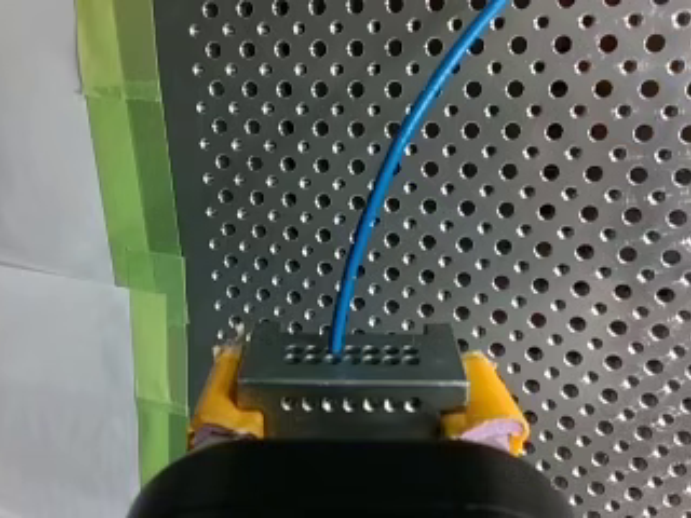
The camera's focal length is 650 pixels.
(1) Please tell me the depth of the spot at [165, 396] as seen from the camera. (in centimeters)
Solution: around 44.0 cm
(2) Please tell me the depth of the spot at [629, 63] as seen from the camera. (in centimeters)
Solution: around 30.5 cm
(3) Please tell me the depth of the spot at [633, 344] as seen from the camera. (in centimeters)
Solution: around 34.5 cm
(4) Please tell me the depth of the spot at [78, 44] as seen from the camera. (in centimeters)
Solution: around 37.8 cm
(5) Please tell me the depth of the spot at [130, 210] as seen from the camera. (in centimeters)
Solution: around 40.3 cm
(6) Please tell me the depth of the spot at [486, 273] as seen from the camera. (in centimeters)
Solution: around 35.2 cm
